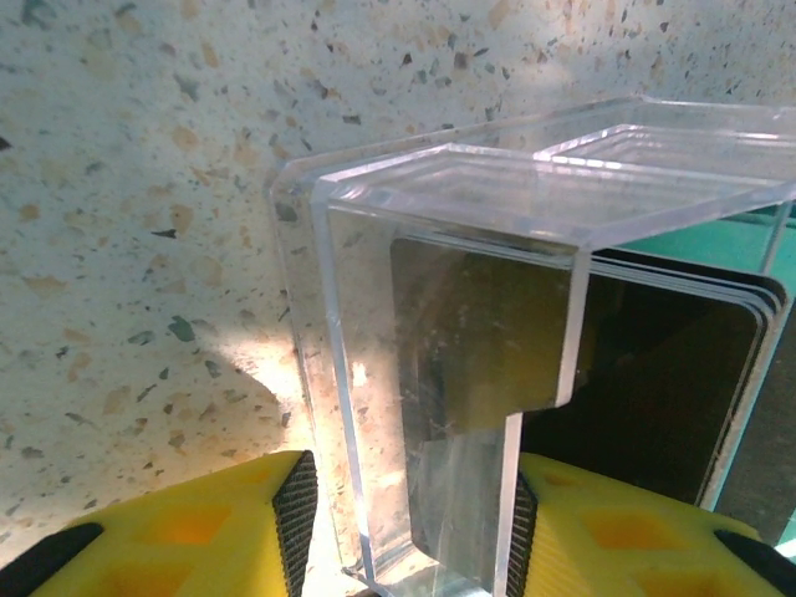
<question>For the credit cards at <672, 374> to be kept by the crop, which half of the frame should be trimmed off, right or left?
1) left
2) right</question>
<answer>1)</answer>
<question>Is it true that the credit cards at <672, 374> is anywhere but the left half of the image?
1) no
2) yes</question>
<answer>2)</answer>
